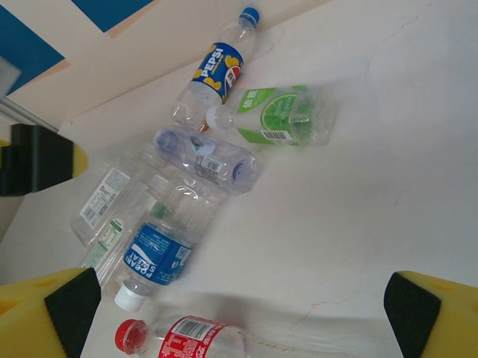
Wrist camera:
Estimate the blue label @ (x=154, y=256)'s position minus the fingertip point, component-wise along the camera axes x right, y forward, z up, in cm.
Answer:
-8.6, 20.8, -4.7
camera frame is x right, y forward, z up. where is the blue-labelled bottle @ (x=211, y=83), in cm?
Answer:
-3.7, 41.7, 13.5
